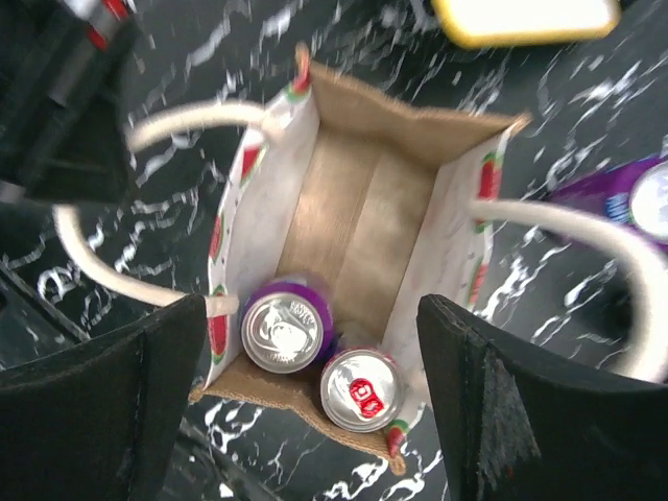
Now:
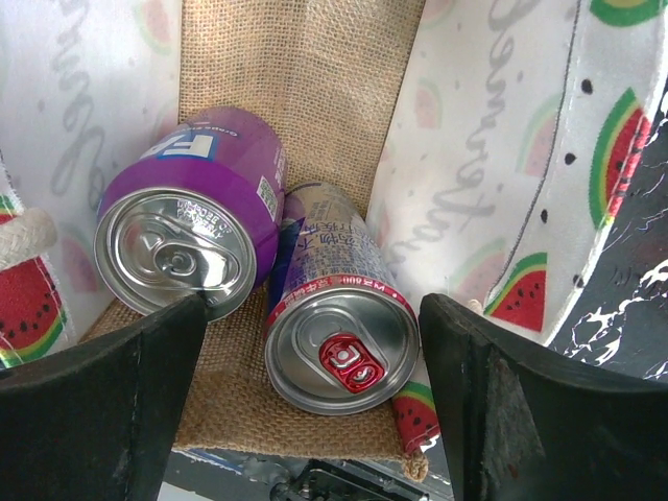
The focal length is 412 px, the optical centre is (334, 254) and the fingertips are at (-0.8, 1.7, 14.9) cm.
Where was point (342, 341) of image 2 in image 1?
[363, 383]
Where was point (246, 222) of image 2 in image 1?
[321, 317]
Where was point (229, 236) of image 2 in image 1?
[311, 324]
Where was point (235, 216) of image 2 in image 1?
[317, 312]
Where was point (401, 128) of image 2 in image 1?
[403, 292]
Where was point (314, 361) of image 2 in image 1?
[346, 393]
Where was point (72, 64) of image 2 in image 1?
[250, 238]
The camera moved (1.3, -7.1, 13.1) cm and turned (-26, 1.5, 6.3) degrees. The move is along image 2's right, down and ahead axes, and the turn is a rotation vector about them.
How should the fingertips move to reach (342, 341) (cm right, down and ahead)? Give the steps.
Same point in image 1: (363, 383)
Lens distortion: small
Without the rotation = (363, 383) rotated by (26, -1.5, -6.3) degrees = (355, 189)
Shift in y = 189 - 341 = -152 px
Pixels from centre = 189 - 254 = -65 px
Depth = (focal length × move down - pixels from centre × move ahead) / shift = (412 × (-7.1) - (-65) × 13.1) / (-152) = (-2925.2 - (-851.5)) / (-152) = -2073.7 / (-152) = 13.6 cm
Right of the camera = (x - centre x) × depth / focal length = (342 - 334) × 13.6 / 412 = 0.3 cm
Down from the camera = (y - centre y) × depth / focal length = (341 - 254) × 13.6 / 412 = 2.9 cm
Offset = (right, down, depth) - fingertips = (0.3, 2.9, 13.6) - (-0.8, 1.7, 14.9) = (1.1, 1.2, -1.3) cm
Between the fingers? yes
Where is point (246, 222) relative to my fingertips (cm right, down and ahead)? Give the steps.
Same point in image 1: (321, 317)
Lens distortion: small
Without the rotation = (321, 317) rotated by (26, -1.5, -6.3) degrees = (306, 128)
Shift in y = 128 - 222 = -94 px
Pixels from centre = 128 - 254 = -126 px
Depth = (focal length × move down - pixels from centre × move ahead) / shift = (412 × (-7.1) - (-126) × 13.1) / (-94) = (-2925.2 - (-1650.6)) / (-94) = -1274.6 / (-94) = 13.6 cm
Right of the camera = (x - centre x) × depth / focal length = (246 - 334) × 13.6 / 412 = -2.9 cm
Down from the camera = (y - centre y) × depth / focal length = (222 - 254) × 13.6 / 412 = -1.1 cm
Offset = (right, down, depth) - fingertips = (-2.9, -1.1, 13.6) - (-0.8, 1.7, 14.9) = (-2.1, -2.8, -1.3) cm
Between the fingers? no
